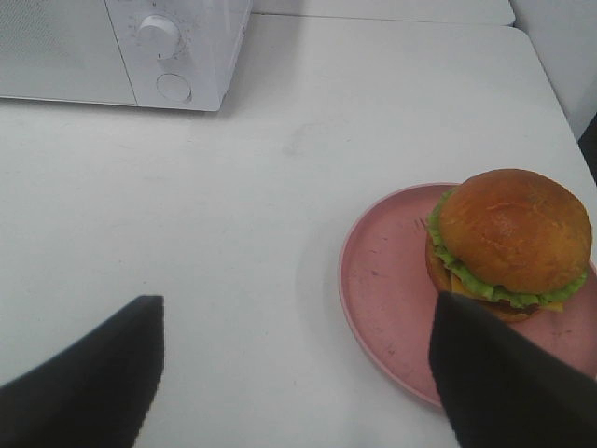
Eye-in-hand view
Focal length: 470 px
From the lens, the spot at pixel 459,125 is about 53 centimetres away.
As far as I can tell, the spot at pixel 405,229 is 42 centimetres from the camera.
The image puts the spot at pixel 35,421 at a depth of 7 centimetres.
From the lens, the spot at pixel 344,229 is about 44 centimetres away.
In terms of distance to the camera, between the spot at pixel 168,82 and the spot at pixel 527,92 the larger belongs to the spot at pixel 527,92.
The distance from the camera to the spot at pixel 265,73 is 59 centimetres.
